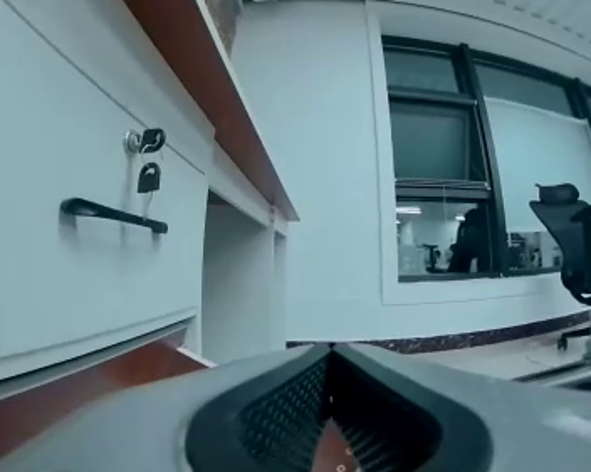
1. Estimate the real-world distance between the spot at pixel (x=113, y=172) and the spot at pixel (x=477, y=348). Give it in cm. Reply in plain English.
The distance from the spot at pixel (x=113, y=172) to the spot at pixel (x=477, y=348) is 175.2 cm.
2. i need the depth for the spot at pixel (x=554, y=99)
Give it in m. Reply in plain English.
Measured from the camera, the spot at pixel (x=554, y=99) is 1.691 m away.
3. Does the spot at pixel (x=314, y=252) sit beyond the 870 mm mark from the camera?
Yes.
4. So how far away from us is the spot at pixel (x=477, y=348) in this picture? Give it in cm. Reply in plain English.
From the lens, the spot at pixel (x=477, y=348) is about 121.5 cm away.
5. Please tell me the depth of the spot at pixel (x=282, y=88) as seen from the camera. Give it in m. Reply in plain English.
The estimated depth of the spot at pixel (x=282, y=88) from the camera is 1.586 m.
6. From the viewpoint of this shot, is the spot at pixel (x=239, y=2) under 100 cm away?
No.
